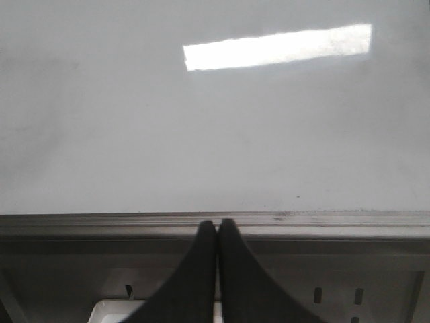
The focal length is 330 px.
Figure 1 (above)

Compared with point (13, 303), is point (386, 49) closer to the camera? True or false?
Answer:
True
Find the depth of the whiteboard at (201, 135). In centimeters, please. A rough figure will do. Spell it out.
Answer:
Twenty-seven centimetres
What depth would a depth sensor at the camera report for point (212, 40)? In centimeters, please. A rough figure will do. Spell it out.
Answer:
Twenty-nine centimetres
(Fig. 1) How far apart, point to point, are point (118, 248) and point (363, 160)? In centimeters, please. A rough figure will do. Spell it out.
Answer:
Twenty-one centimetres
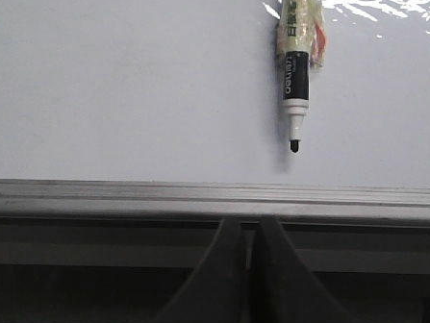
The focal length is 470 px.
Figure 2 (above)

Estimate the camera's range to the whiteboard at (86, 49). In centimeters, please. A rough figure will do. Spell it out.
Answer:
Thirty centimetres
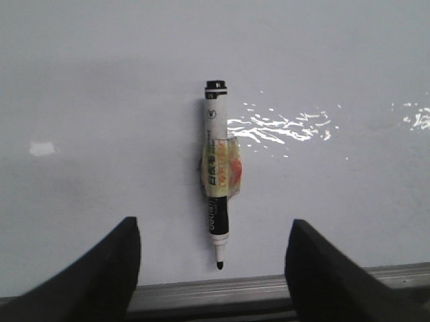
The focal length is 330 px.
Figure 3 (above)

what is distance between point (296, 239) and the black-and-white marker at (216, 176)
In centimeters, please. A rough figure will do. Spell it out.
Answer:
Thirteen centimetres
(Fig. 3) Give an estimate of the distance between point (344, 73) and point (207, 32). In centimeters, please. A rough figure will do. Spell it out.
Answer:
Eleven centimetres
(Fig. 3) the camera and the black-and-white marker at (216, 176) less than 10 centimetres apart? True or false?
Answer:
False
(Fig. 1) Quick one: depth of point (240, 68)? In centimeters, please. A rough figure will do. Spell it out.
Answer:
Twenty-eight centimetres
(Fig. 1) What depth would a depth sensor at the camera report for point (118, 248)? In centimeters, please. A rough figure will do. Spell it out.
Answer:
Twenty-eight centimetres
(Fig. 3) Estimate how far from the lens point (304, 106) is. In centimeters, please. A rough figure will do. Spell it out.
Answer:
Twenty-five centimetres
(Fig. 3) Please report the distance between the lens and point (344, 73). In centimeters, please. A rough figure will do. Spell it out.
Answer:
Twenty-five centimetres
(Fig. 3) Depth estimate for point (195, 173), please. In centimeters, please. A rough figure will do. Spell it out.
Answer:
Twenty-five centimetres
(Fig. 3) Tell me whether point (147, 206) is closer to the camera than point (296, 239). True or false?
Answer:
False
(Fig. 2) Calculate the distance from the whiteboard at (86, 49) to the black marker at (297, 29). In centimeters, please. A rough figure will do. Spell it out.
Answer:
Thirteen centimetres
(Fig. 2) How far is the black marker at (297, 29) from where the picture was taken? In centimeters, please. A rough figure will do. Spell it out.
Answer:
Twenty-seven centimetres
